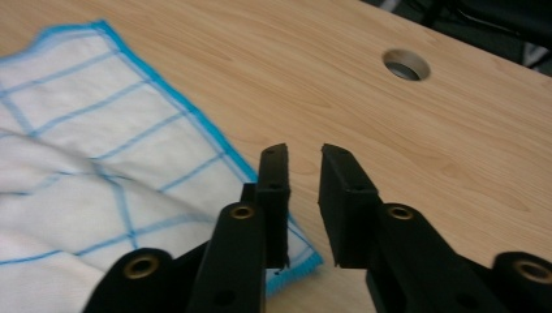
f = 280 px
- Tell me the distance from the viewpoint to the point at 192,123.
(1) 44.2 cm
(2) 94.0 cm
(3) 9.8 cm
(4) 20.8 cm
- (4) 20.8 cm
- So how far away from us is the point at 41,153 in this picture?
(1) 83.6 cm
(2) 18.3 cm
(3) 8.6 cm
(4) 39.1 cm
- (2) 18.3 cm
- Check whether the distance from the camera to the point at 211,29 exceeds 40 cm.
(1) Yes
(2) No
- (2) No
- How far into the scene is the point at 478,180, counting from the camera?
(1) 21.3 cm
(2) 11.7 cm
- (1) 21.3 cm
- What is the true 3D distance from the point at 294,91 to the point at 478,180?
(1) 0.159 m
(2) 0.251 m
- (1) 0.159 m
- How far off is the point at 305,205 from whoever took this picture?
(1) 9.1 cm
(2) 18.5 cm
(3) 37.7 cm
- (2) 18.5 cm
